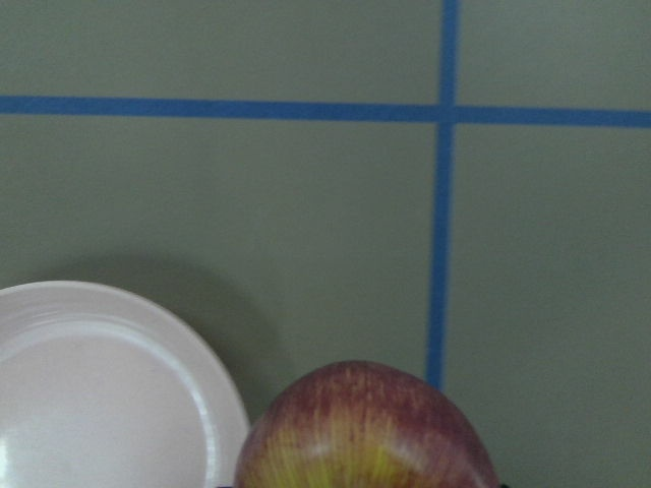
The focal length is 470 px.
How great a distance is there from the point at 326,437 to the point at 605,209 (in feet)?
0.73

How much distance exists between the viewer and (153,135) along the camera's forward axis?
0.26m

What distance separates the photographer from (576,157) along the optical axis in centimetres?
27.2

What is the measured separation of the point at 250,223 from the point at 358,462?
15.6cm

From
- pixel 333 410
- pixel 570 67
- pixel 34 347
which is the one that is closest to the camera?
pixel 333 410

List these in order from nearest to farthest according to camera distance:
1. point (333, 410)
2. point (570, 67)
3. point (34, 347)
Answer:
point (333, 410) < point (34, 347) < point (570, 67)

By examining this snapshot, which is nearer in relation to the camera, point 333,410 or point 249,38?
point 333,410

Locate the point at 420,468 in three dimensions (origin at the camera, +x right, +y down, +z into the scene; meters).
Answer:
(0.028, 0.065, 0.137)

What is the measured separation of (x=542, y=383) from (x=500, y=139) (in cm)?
14.2

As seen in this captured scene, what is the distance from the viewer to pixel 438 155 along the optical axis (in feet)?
0.89

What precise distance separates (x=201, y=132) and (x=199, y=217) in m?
0.05

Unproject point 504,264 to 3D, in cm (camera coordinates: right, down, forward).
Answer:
(10.2, 1.1, 27.0)

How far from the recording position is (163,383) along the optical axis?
25.4 centimetres

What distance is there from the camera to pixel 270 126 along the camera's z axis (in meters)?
0.27

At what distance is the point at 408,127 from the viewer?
0.883ft

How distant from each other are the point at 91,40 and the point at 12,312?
154mm

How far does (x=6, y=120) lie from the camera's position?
0.26m

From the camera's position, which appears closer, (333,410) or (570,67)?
(333,410)

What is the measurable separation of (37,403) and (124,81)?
0.597 feet

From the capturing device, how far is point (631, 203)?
0.27 m

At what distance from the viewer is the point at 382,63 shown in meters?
0.27

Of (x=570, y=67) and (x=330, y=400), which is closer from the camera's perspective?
(x=330, y=400)

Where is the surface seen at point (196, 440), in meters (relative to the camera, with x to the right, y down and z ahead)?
(-0.069, 0.105, 0.254)
